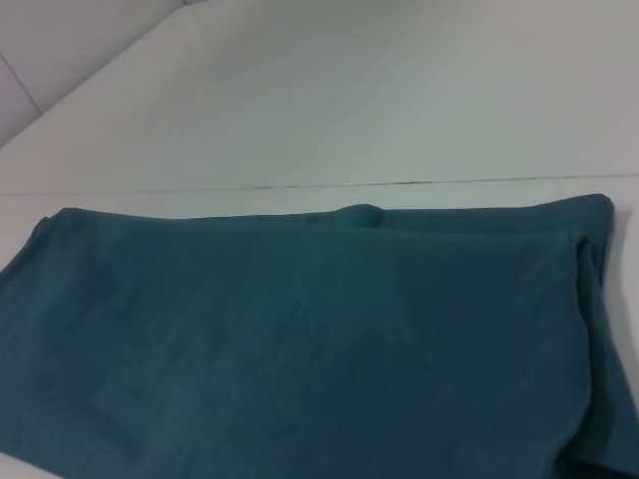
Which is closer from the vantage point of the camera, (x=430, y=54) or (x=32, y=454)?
(x=32, y=454)

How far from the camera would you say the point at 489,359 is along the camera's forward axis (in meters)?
0.320

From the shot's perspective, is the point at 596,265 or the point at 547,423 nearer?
the point at 547,423

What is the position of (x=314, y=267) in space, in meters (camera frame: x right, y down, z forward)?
(-0.004, 0.020, 0.437)

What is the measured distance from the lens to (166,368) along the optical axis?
41.0 centimetres

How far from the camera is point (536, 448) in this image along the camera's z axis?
273 mm

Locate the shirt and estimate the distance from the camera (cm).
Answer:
(299, 340), 38.4 cm

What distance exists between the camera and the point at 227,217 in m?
0.545

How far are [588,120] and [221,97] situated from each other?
0.463 metres

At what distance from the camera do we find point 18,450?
0.400 meters

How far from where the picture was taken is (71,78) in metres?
1.054

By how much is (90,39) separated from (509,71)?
0.785 metres

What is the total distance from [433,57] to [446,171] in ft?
0.715

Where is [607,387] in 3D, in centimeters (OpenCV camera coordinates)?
(13.3, 6.9, 28.7)

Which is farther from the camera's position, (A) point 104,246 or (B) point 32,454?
(A) point 104,246

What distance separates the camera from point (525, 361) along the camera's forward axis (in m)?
0.310

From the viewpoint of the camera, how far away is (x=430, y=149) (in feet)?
1.673

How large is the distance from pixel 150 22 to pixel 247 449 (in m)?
1.025
